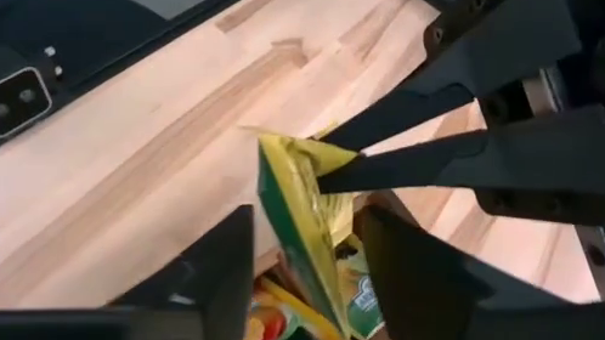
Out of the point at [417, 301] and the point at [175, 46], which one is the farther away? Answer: point at [175, 46]
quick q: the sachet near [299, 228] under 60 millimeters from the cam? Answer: nope
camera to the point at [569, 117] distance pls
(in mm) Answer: 97
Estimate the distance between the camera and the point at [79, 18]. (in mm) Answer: 527
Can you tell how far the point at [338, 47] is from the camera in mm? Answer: 402
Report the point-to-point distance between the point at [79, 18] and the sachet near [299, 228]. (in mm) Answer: 582
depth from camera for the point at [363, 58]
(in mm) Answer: 406
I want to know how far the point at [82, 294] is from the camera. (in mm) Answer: 233
